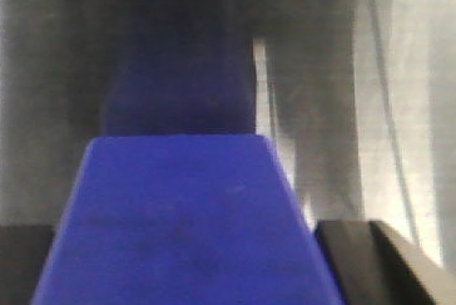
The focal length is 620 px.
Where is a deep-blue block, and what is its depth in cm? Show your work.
Pixel: (187, 299)
Endpoints: (41, 276), (331, 276)
Apparent size = 331 − 41 = 290 px
Physical size ≈ 3.7 cm
Distance from the camera = focal length × physical size / apparent size = 620 × 3.7 / 290 = 7.9 cm
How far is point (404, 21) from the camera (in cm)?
15.7
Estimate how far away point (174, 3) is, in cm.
15.5
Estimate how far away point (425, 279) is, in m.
0.09
